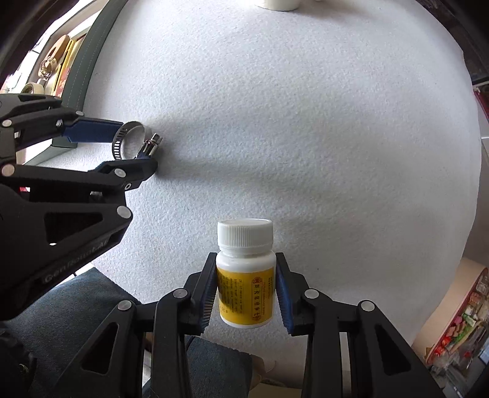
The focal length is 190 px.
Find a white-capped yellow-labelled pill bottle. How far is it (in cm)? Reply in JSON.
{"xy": [247, 260], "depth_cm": 9.2}
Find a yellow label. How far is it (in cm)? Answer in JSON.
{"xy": [245, 294], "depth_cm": 9.0}
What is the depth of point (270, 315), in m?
0.097
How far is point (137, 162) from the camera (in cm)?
10.0
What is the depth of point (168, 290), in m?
0.143
